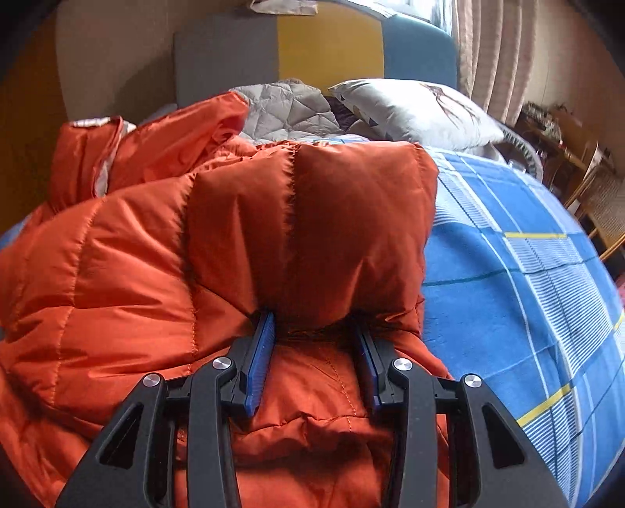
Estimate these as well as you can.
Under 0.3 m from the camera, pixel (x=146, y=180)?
yep
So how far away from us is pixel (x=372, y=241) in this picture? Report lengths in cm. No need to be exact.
Pixel (x=372, y=241) sits about 10 cm away.
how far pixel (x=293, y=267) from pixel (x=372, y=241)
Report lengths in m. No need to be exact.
Just about 0.04 m.
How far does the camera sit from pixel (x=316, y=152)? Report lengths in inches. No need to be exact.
About 4 in.
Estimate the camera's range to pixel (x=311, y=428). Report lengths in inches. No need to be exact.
It's about 3 in away.
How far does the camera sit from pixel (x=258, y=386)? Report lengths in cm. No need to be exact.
8 cm from the camera.
